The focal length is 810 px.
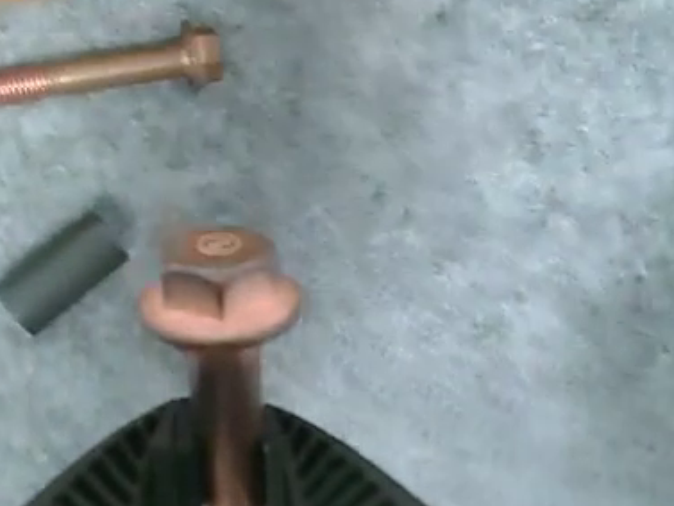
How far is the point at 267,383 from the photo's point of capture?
0.241m

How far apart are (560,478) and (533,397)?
0.028m

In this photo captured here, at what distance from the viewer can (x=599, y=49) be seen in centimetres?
28.3

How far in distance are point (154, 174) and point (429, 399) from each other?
0.363 feet

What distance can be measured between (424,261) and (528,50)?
7.9 cm

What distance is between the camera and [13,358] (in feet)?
0.719

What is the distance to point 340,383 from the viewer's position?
24.8 centimetres

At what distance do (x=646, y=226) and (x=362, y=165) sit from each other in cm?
10.3

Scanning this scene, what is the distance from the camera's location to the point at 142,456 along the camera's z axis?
111 mm

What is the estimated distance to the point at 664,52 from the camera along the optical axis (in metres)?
0.291

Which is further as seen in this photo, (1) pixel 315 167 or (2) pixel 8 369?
(1) pixel 315 167

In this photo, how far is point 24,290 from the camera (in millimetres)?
206

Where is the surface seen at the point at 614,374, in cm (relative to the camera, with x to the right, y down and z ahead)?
(9.2, 4.1, 27.8)

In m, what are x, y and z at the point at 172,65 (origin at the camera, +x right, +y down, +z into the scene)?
(-0.046, -0.053, 0.228)

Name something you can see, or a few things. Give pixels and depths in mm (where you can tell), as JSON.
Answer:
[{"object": "copper bolt", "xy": [222, 310]}, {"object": "short dark sleeve", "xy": [61, 269], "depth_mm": 210}, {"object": "table", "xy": [562, 215], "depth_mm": 275}]

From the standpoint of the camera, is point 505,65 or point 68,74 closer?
point 68,74

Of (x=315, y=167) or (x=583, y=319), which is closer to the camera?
(x=315, y=167)

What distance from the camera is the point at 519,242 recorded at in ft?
0.887
